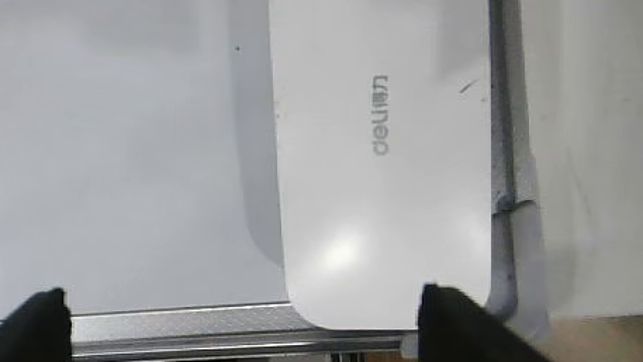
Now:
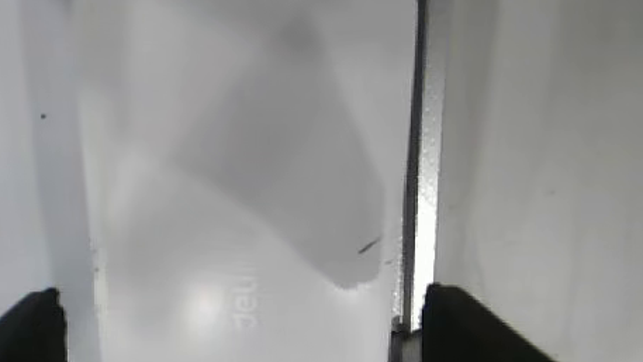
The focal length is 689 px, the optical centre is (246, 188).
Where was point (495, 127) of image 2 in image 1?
[570, 48]
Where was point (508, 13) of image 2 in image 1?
out of view
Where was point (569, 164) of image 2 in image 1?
[635, 75]
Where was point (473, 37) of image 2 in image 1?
out of view
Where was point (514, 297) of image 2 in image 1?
[607, 196]
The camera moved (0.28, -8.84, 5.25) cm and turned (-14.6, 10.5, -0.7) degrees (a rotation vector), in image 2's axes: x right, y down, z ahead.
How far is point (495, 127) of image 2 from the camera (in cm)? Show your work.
Same point in image 1: (570, 48)
Lens distortion: small
Without the rotation = (570, 48) rotated by (14.6, -10.5, 0.7) degrees = (449, -129)
Disparity in y = -129 - 127 = -256 px
Pixels from centre = -129 - 188 = -317 px
Depth = (focal length · move down - pixels from centre · move ahead) / disparity = (689 · (-8.84) - (-317) · 5.25) / (-256) = (-6090.76 - (-1664.25)) / (-256) = -4426.51 / (-256) = 17.3 cm
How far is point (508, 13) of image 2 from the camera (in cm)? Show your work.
Same point in image 1: out of view, so can't triangulate
Estimated depth ≈ 16.3 cm
